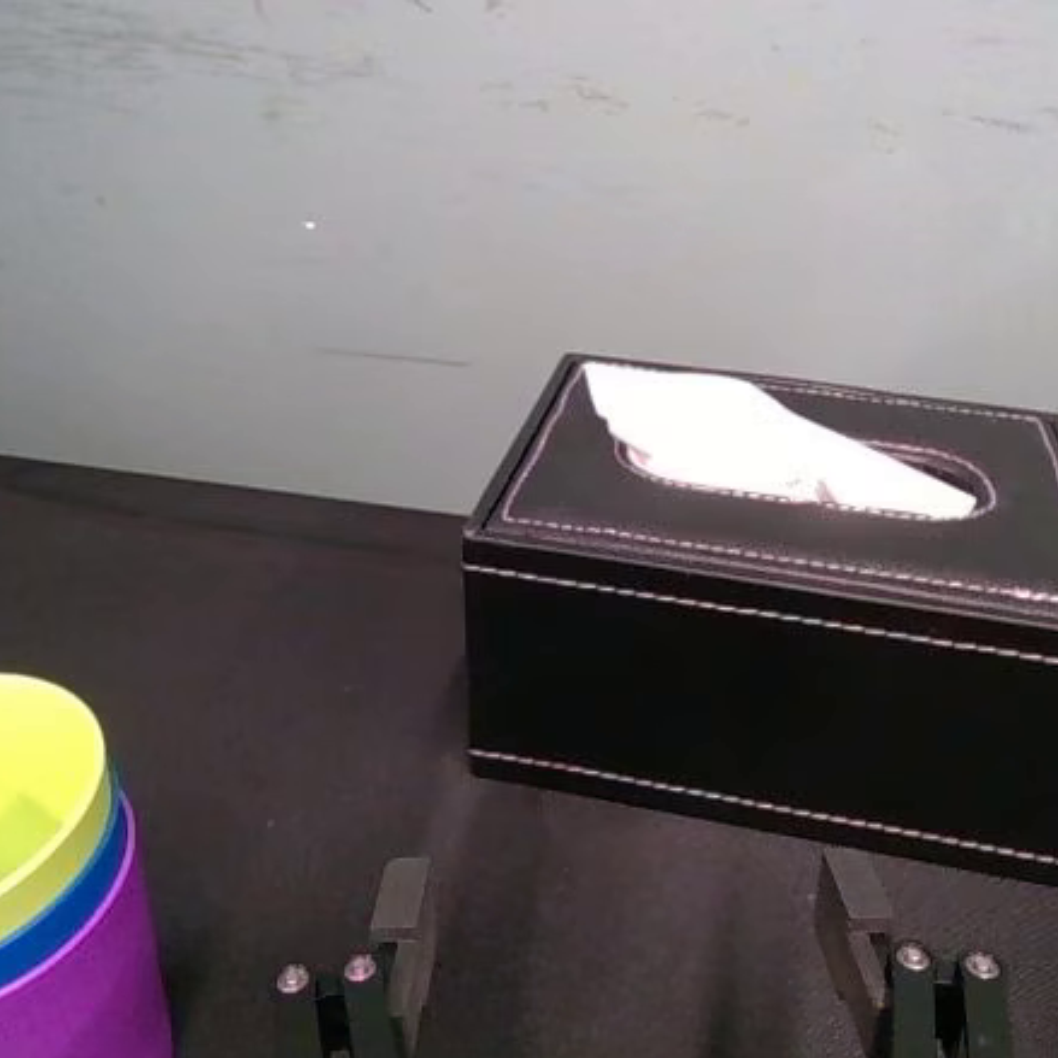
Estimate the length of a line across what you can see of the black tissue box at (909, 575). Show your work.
Physical size ≈ 14.8 cm
Opposite edges: (873, 846), (933, 402)
Size in pixels = √((933 - 873)² + (846 - 402)²) = 448 px
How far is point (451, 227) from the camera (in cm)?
61.2
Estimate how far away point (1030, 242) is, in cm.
54.0
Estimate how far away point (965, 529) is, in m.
0.26
